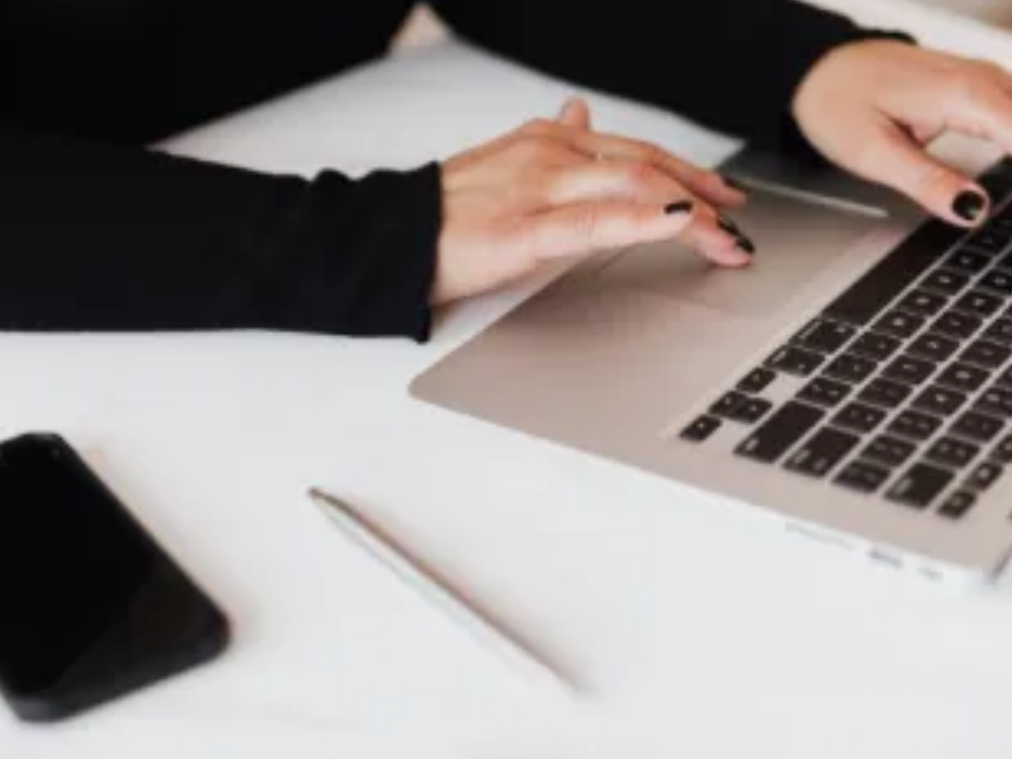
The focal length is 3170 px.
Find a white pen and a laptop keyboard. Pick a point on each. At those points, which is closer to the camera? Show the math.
White pen: at (438, 593), depth ≈ 113.7 cm
Laptop keyboard: at (964, 343), depth ≈ 126.7 cm
Comparison: 113.7 < 126.7
Closer to the camera: white pen
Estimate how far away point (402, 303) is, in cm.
130.2
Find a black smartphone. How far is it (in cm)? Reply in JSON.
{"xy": [47, 576], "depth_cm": 114.1}
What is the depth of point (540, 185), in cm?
132.1
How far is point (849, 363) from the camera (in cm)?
125.0
